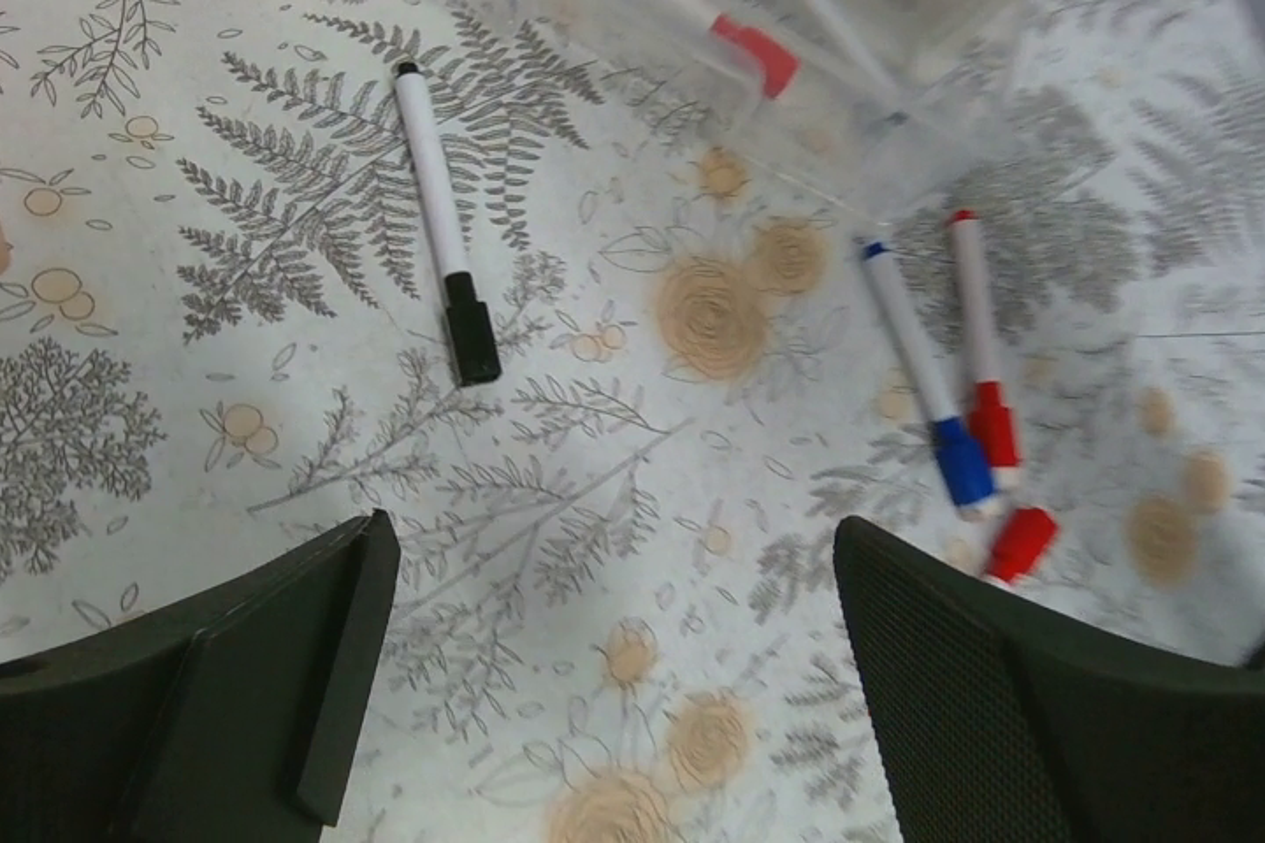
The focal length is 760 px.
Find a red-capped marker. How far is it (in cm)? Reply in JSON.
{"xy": [993, 429], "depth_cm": 28.4}
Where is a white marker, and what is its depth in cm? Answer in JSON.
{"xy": [471, 332], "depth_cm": 22.7}
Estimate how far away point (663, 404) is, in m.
0.26
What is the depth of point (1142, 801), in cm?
6.1
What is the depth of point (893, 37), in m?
0.32
